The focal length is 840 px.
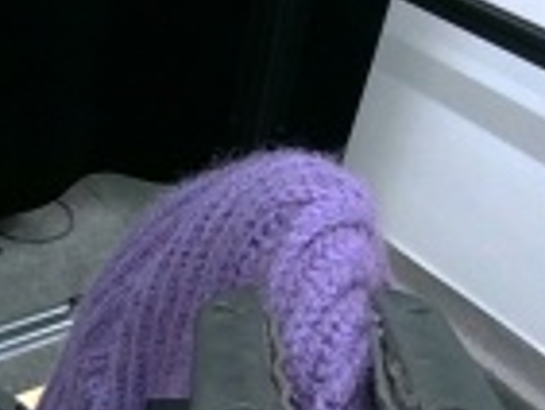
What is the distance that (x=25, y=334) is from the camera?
154.8 centimetres

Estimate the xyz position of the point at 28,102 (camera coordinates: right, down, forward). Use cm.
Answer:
(-46.6, -19.3, 162.2)

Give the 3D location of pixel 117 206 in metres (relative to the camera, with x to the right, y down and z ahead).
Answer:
(-0.362, 0.007, 1.966)

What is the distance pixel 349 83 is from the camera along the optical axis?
4.935 feet

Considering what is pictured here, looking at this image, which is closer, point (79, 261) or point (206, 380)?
point (206, 380)

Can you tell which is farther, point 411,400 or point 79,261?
point 79,261

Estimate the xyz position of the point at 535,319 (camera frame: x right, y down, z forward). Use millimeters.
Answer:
(502, 220, 1611)

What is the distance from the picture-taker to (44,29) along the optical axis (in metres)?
1.557

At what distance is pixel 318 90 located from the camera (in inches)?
61.07

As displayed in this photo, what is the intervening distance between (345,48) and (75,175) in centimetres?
66.0

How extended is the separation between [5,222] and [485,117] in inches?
40.47

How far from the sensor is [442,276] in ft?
5.771

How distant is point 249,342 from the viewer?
0.090 m

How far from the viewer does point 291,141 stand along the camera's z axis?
5.359ft

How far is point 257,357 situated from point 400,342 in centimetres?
1.6

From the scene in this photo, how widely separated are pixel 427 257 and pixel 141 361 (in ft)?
5.564

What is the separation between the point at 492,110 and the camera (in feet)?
5.154

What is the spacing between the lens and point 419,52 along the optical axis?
5.467 ft

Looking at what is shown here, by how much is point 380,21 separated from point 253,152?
0.345m

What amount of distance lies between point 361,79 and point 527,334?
59.6cm
